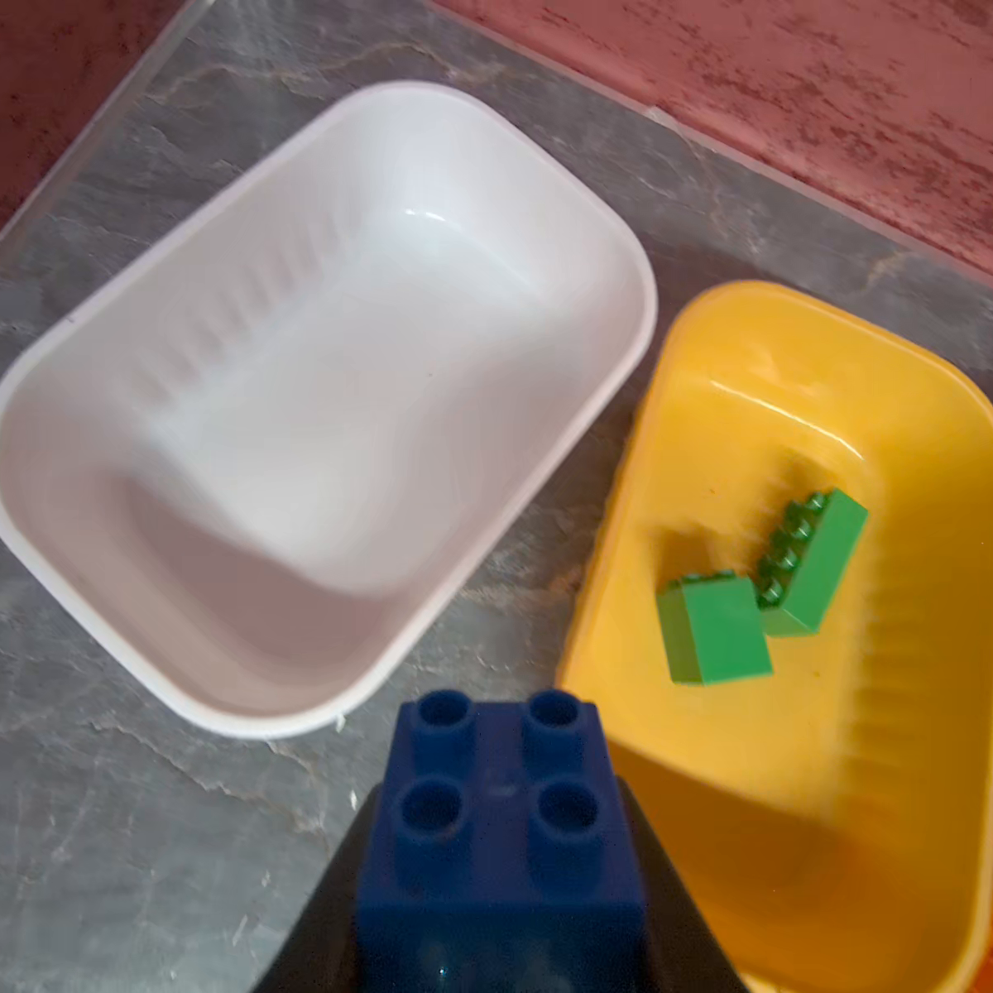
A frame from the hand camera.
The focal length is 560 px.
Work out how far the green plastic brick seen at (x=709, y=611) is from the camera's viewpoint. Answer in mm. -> Maybe 235 millimeters.
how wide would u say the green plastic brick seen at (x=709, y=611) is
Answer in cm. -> 4.1 centimeters wide.
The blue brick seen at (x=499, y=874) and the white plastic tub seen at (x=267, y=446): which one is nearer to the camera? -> Pretty sure it's the blue brick.
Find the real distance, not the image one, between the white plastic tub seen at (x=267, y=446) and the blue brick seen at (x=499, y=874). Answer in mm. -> I get 233 millimeters.
